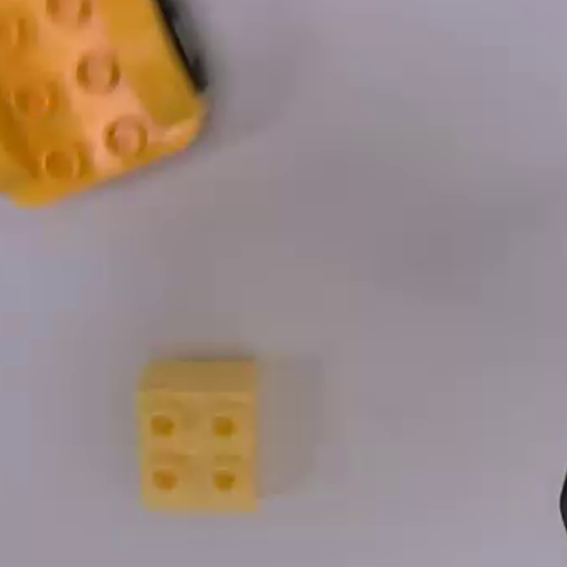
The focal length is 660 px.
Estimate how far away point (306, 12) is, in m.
0.157
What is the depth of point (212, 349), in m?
0.184
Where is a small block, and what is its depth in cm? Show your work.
Location: (195, 434)
Opposite edges: (197, 359), (197, 512)
Size in pixels = 512 − 359 = 153 px
Physical size ≈ 4.0 cm
Distance from the camera = focal length × physical size / size in pixels = 660 × 4.0 / 153 = 17.3 cm
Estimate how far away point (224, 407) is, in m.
0.167
